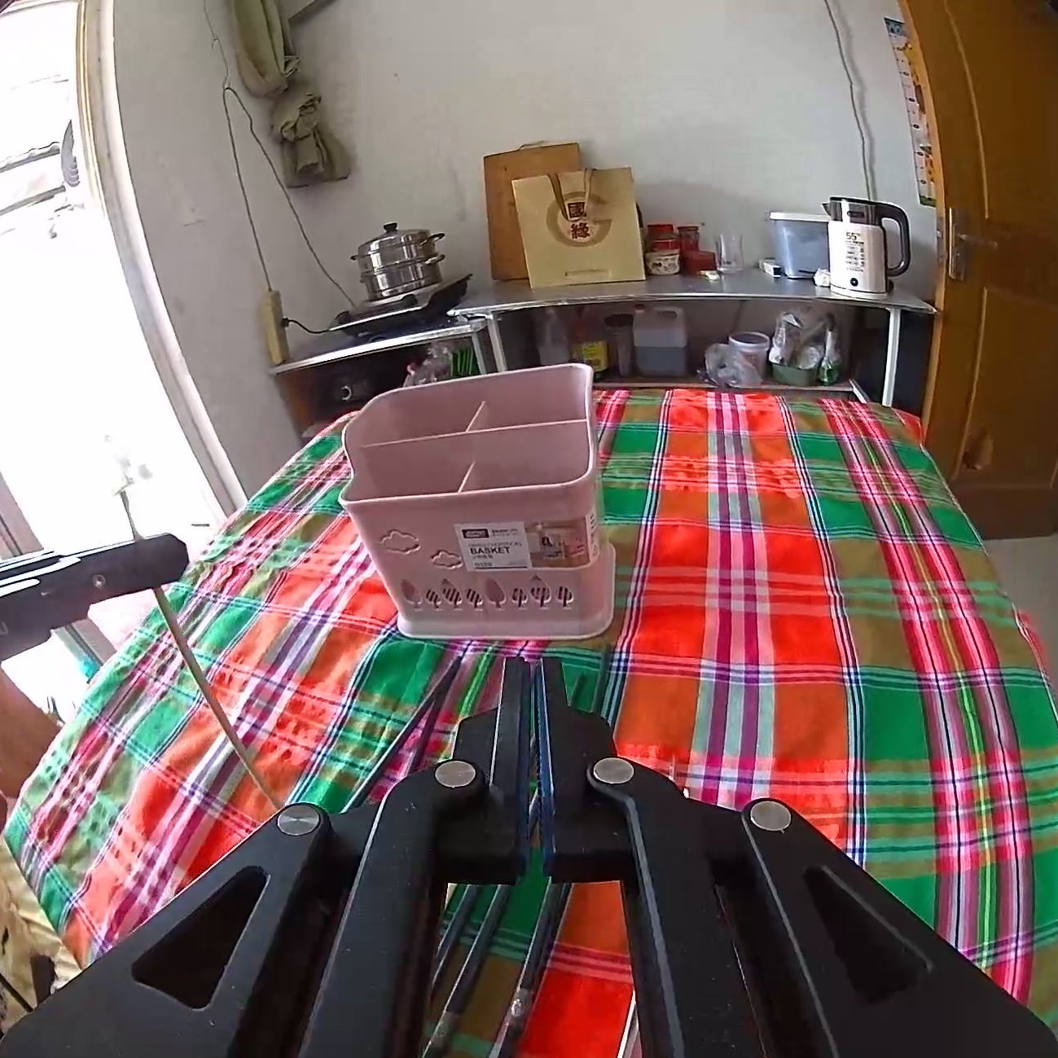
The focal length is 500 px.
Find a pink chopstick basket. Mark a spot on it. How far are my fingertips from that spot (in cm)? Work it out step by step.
Where the fingertips would meet: at (529, 685), depth: about 12.9 cm
Pink chopstick basket: at (468, 498), depth: about 25.5 cm
Ahead = object depth - fingertip depth = 25.5 - 12.9 = 12.6 cm
Right of the fingertips: about -3.0 cm
Down from the fingertips: about -6.2 cm
Total distance = sqrt(ahead^2 + right^2 + down^2) = sqrt(12.6^2 + (-3.0)^2 + (-6.2)^2) = 14.4 cm
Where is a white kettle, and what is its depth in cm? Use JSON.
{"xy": [857, 237], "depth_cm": 75.8}
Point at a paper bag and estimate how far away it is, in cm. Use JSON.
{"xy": [581, 233], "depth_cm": 111.0}
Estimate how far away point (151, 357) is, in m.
1.033
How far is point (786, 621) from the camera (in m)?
0.279
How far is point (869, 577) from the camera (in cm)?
28.7
